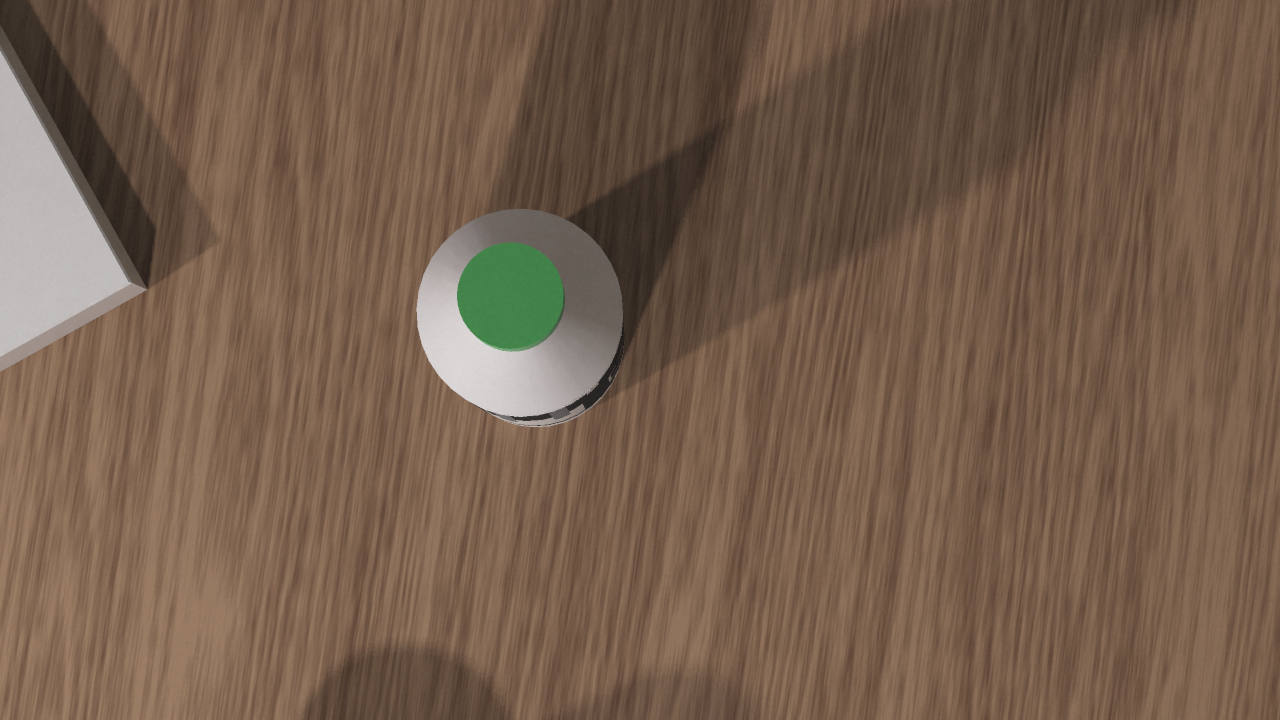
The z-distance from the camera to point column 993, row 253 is 84.5 centimetres.
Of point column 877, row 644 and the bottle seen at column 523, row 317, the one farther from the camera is point column 877, row 644.
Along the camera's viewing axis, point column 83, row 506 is 83.8 centimetres out.
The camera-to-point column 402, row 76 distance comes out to 84.8 centimetres.
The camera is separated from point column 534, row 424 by 80.9 centimetres.
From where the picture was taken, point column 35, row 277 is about 81.6 centimetres away.
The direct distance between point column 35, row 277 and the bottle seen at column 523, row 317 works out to 23.7 centimetres.
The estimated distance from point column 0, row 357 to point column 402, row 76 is 17.3 centimetres.
